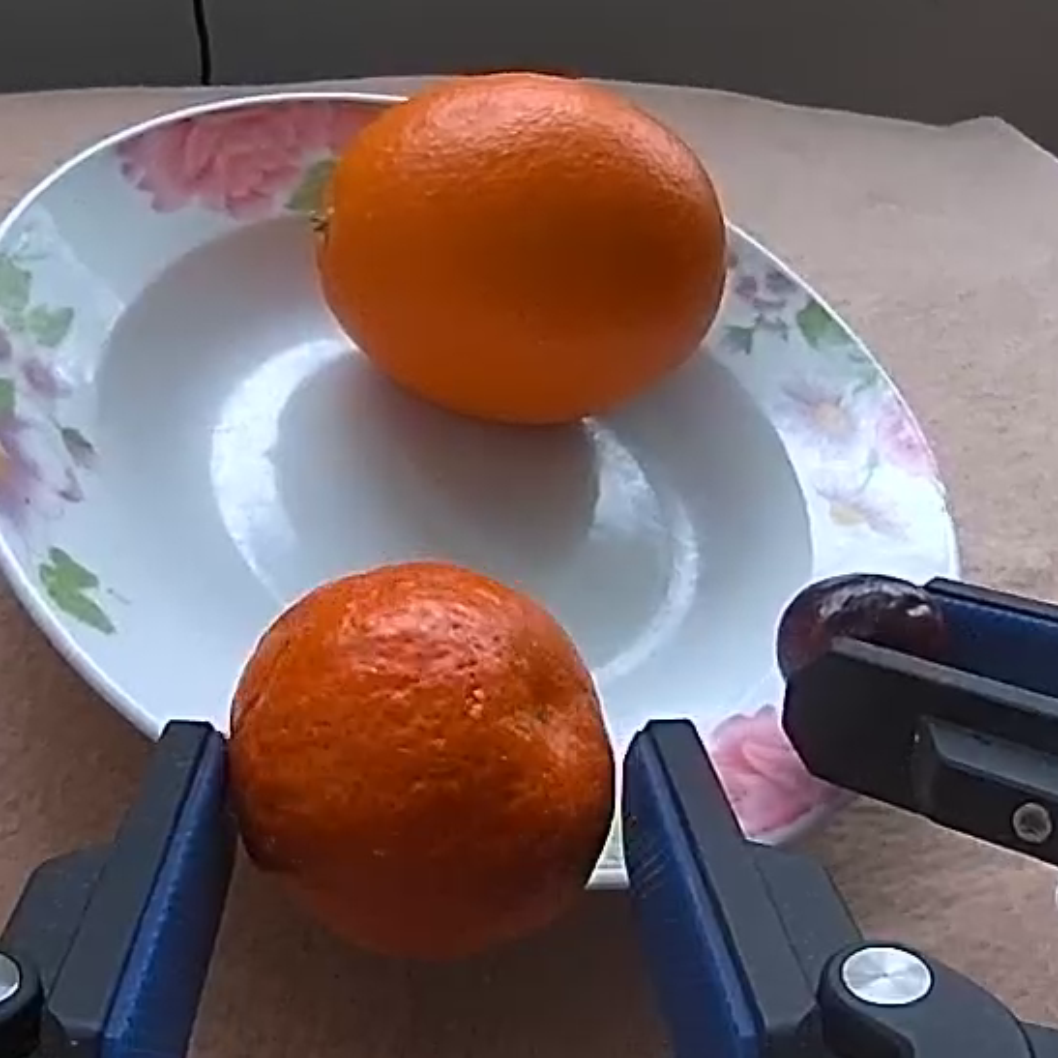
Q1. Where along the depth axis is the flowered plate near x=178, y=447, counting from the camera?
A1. 19.9 centimeters

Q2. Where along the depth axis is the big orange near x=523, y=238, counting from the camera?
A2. 19.1 centimeters

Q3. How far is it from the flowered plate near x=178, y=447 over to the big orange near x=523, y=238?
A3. 6.7 centimeters

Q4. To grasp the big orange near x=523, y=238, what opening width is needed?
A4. 7.3 centimeters

